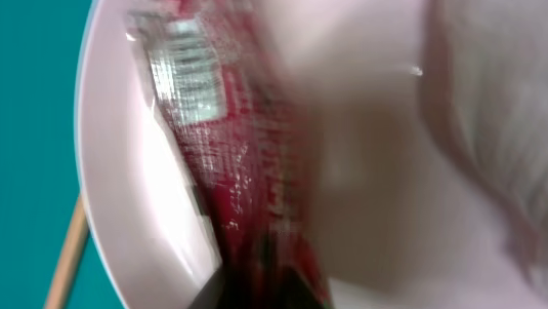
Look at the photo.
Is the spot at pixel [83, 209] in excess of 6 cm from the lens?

yes

